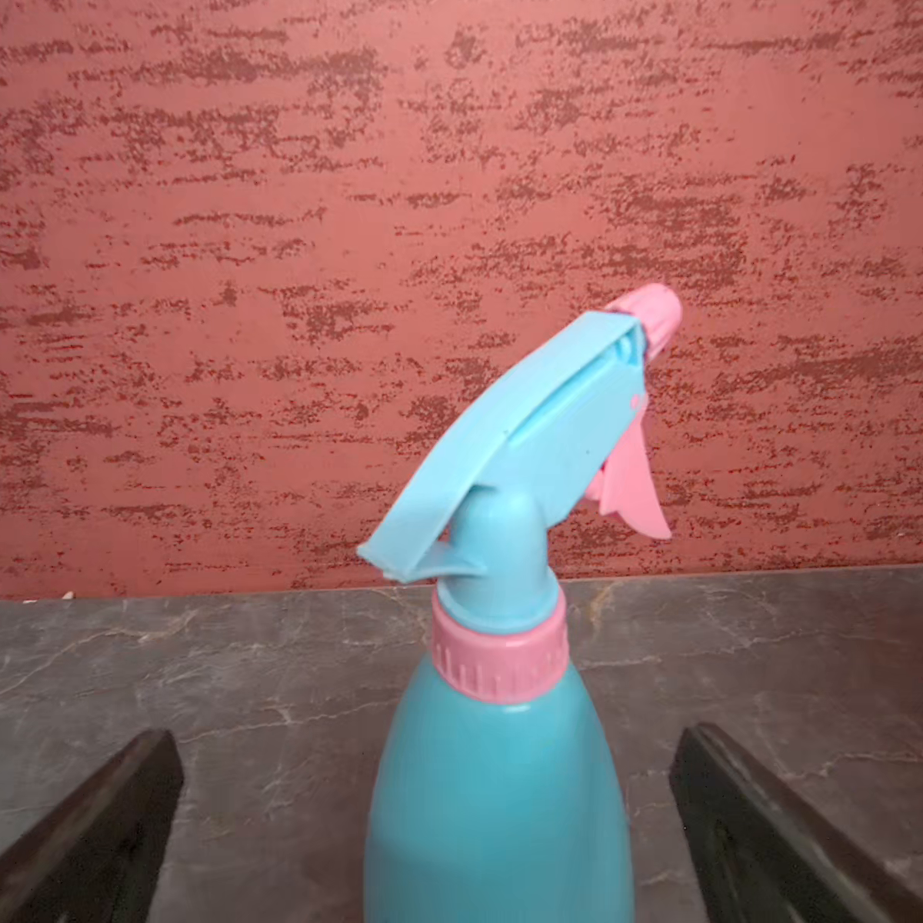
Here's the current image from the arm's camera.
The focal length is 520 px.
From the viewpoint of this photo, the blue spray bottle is 11.1 cm away.
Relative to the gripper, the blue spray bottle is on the right.
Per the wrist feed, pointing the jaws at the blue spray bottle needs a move down.
